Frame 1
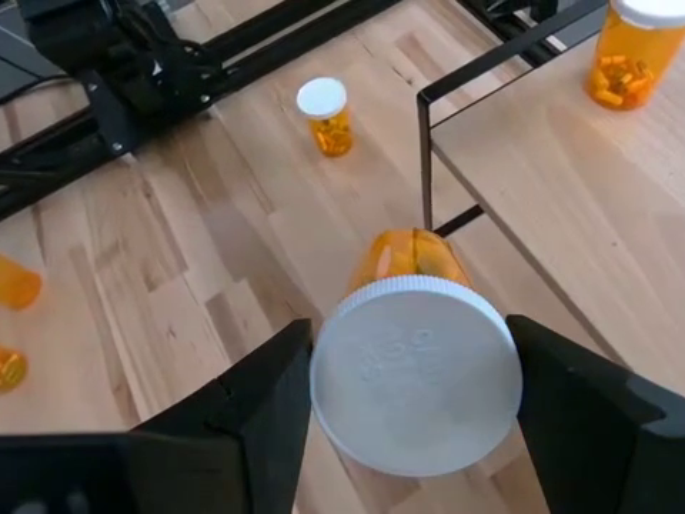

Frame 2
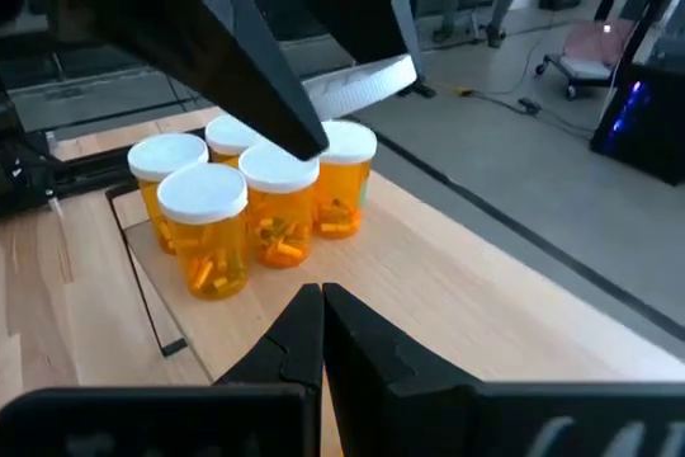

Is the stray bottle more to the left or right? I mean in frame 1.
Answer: right
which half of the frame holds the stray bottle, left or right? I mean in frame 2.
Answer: left
